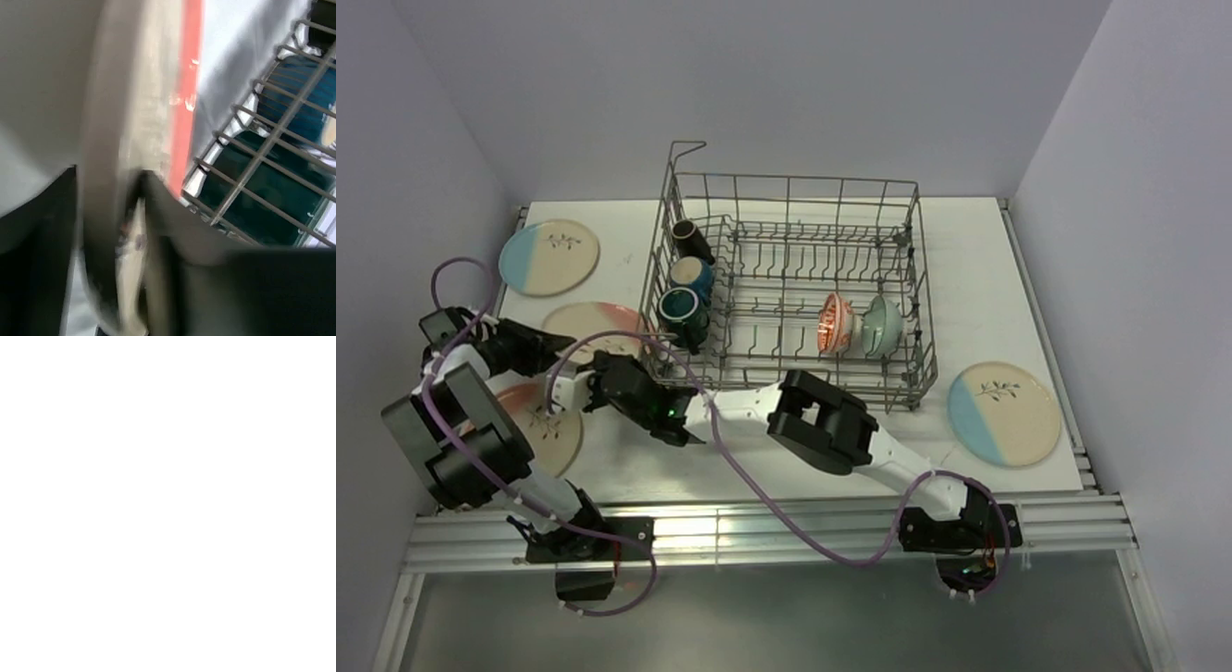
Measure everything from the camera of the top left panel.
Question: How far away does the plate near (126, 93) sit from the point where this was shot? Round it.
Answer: The camera is 0.10 m from the plate near (126, 93).

